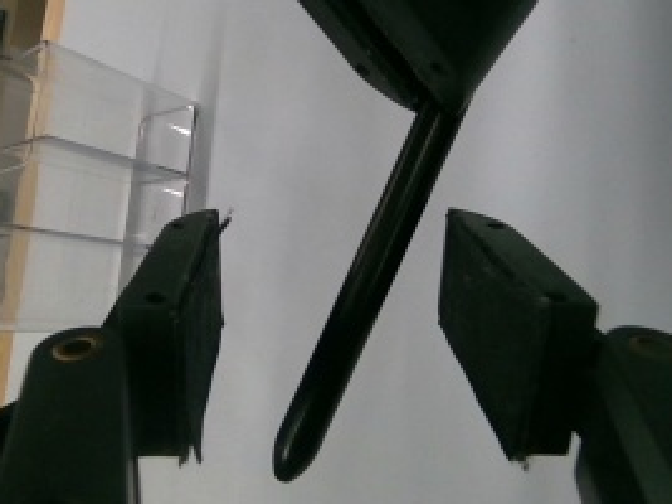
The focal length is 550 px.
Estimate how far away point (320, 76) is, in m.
0.243
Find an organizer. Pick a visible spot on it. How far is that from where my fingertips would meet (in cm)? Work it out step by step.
Where the fingertips would meet: at (324, 257), depth ≈ 11.4 cm
Organizer: at (71, 139), depth ≈ 24.6 cm
Ahead = object depth - fingertip depth = 24.6 - 11.4 = 13.2 cm
Right of the fingertips ≈ -10.3 cm
Down from the fingertips ≈ -4.4 cm
Total distance = sqrt(ahead^2 + right^2 + down^2) = sqrt(13.2^2 + (-10.3)^2 + (-4.4)^2) = 17.3 cm
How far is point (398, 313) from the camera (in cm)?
19.8
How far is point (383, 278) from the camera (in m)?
0.093
